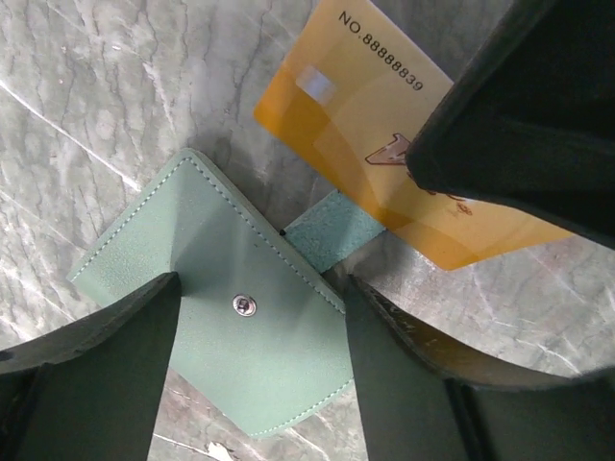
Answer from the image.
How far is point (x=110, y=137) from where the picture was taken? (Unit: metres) Point (x=110, y=137) sits about 0.138 meters away.
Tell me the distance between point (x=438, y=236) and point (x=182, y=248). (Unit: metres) Looks like 0.085 meters.
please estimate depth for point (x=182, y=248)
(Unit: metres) I'd say 0.140 meters.
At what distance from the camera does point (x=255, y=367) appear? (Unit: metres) Looks like 0.158 meters.
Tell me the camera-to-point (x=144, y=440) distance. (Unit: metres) Looks like 0.103 meters.
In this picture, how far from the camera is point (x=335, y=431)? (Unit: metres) About 0.191 meters.
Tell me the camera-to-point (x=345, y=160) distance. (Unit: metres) It's roughly 0.128 meters from the lens.
